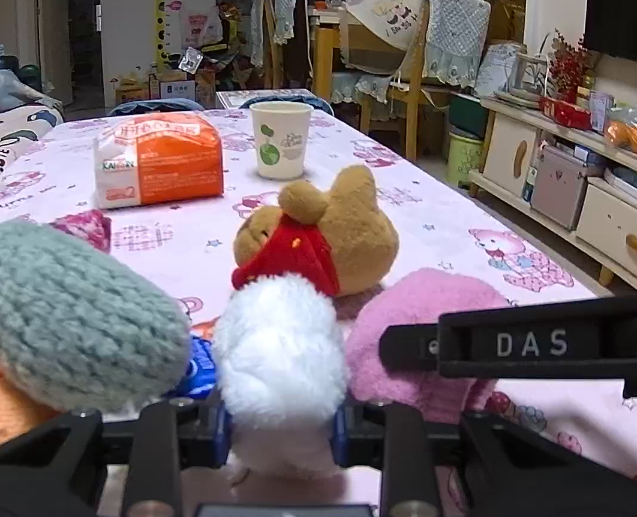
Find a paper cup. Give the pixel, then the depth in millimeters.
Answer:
[281,139], 422 millimeters

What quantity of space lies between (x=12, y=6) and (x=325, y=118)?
10.948ft

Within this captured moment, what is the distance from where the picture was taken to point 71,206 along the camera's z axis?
36.6 centimetres

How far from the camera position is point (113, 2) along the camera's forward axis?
115.54 inches

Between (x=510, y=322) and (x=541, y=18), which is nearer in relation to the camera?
(x=510, y=322)

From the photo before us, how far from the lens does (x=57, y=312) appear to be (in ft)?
0.35

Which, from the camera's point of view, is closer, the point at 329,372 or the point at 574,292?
the point at 329,372

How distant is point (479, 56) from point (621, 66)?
63.0cm

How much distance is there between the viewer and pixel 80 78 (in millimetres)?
3732

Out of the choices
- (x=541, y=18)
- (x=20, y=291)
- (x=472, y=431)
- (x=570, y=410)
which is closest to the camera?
(x=472, y=431)

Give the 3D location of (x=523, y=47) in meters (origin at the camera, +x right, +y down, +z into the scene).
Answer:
(0.797, -0.810, 1.451)

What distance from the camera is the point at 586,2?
1.17 metres

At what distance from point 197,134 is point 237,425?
1.051 ft

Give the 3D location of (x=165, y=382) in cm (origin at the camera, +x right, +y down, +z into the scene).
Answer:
(-4.7, 3.8, 13.0)

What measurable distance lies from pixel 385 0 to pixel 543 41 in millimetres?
619

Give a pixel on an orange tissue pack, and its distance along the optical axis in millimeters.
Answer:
(161, 166), 353 millimeters

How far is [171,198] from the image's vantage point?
0.37m

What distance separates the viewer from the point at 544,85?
1.33 m

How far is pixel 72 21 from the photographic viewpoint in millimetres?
3430
